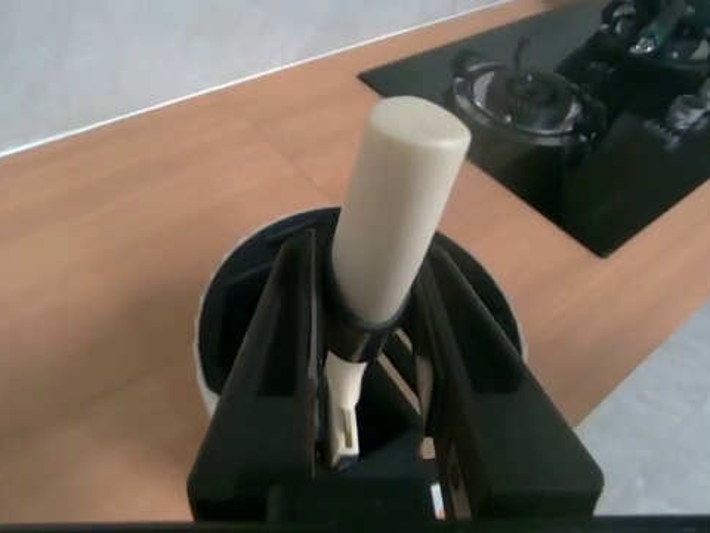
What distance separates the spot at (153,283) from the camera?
The camera is 44.2 centimeters from the spot at (153,283).

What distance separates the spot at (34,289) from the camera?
The camera is 42.0 centimeters from the spot at (34,289).

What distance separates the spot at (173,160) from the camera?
The camera is 56.2 centimeters from the spot at (173,160).

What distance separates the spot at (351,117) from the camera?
The camera is 67.9 centimeters from the spot at (351,117).

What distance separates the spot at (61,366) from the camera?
The camera is 37.6 centimeters from the spot at (61,366).

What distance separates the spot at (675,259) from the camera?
The camera is 49.2 centimeters from the spot at (675,259).

